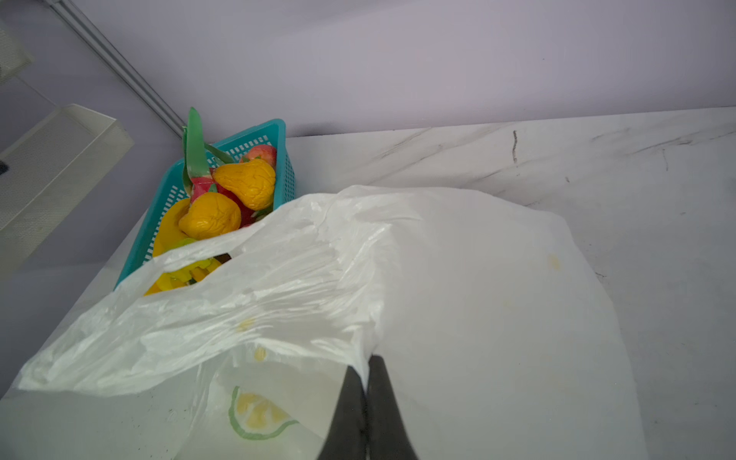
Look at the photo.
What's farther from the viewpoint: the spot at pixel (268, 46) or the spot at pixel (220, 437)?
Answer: spot at pixel (268, 46)
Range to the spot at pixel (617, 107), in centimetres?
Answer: 40.3
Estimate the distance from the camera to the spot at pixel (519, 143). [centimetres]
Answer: 41.8
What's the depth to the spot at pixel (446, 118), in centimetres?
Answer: 50.2
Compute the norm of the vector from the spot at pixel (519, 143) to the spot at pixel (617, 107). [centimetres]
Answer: 15.4
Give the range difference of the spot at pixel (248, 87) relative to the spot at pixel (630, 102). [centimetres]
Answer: 18.7
